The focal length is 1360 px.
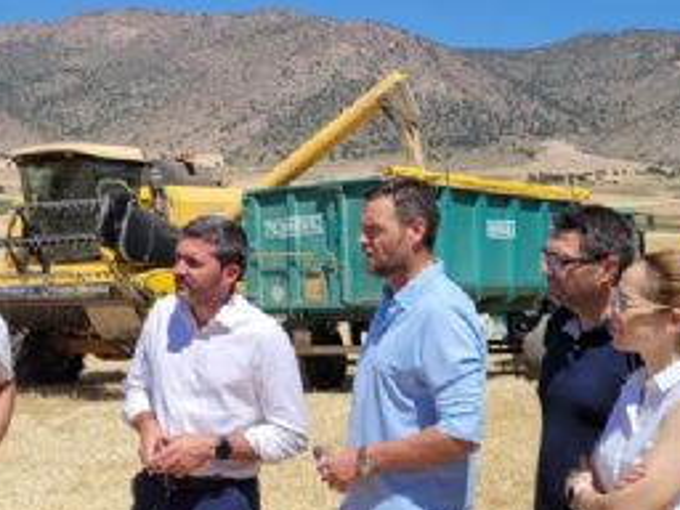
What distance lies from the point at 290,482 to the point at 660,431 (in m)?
6.29

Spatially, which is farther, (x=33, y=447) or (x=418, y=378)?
(x=33, y=447)

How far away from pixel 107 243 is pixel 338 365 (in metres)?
3.38

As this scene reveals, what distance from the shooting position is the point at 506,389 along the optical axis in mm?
15710

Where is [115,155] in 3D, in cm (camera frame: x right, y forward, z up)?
(-262, 1568, 116)

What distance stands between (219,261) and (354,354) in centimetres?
1185

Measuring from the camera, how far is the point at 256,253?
53.2 ft

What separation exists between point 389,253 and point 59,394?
12.2m

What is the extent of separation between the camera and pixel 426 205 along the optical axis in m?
4.13

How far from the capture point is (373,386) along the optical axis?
13.3 ft

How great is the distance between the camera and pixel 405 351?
3.97m

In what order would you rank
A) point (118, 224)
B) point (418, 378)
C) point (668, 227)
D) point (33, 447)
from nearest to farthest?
point (418, 378) → point (33, 447) → point (118, 224) → point (668, 227)

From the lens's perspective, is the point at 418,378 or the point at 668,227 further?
the point at 668,227

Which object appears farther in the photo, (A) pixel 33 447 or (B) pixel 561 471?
(A) pixel 33 447

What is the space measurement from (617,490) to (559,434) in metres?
0.72

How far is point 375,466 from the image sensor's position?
154 inches

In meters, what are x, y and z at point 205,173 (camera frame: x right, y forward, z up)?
(-1.73, 17.44, 1.05)

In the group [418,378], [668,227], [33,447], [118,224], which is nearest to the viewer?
[418,378]

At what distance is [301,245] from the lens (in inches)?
625

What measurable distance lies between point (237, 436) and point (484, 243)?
12.5 metres

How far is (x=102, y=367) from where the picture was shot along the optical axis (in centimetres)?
1909

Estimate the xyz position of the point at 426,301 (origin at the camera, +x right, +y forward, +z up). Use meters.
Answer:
(0.25, 3.95, -0.13)

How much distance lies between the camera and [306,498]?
8.83 meters
